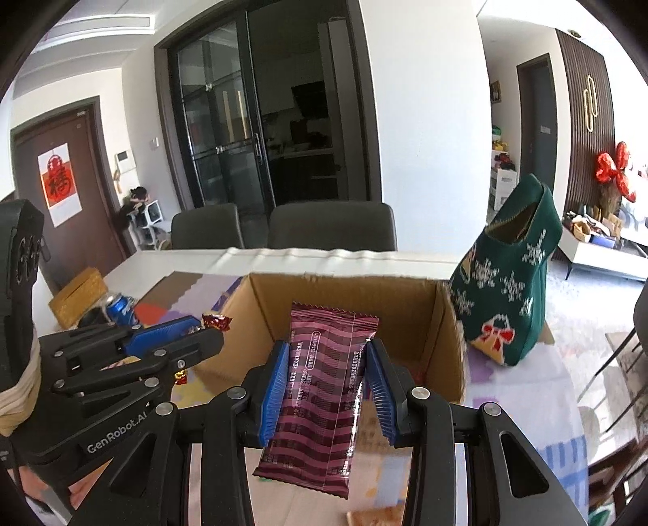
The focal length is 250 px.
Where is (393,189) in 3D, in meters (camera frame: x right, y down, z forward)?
(0.349, -0.473, 1.236)

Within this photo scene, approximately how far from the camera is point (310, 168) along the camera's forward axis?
318.6 centimetres

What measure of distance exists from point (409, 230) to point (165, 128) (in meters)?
1.909

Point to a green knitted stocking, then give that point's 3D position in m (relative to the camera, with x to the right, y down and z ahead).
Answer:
[510,295], at (0.231, 0.021, 0.254)

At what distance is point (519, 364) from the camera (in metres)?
0.284

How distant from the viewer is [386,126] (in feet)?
3.446

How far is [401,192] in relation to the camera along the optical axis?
1.231m

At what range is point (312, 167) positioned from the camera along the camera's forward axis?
10.406ft

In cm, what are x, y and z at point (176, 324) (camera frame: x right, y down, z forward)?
(-10.0, 3.0, 14.1)

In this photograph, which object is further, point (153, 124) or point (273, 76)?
point (273, 76)

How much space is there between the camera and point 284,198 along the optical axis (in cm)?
350.9

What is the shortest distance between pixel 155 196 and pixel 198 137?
670 millimetres

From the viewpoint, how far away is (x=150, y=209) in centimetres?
167.1

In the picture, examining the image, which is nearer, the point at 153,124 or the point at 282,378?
the point at 282,378

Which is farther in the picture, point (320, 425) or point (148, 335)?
point (148, 335)

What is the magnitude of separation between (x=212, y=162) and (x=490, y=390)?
196.3cm

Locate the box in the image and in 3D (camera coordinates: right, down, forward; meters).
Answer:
[445, 344], at (0.113, 0.063, 0.215)

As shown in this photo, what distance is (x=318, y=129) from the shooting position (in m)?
3.025

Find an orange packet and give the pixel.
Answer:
(376, 517)

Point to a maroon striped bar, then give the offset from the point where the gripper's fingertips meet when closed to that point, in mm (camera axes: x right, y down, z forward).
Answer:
[321,388], offset (-4, 12, -26)

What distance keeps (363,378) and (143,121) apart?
238.9cm
